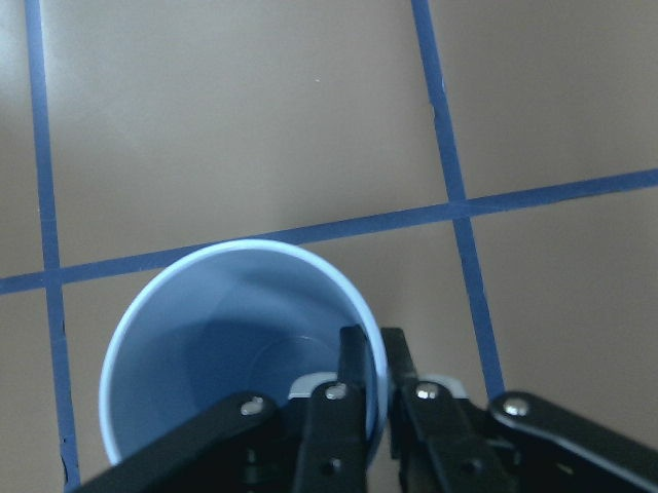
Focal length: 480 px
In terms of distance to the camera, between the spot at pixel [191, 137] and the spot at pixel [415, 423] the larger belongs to the spot at pixel [191, 137].
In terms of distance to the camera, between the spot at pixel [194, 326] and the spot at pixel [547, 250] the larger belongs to the spot at pixel [547, 250].
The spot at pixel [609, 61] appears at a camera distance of 10.8 in.
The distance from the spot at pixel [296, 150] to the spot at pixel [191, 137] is 2.5 in.
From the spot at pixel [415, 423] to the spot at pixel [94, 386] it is 9.3 in.
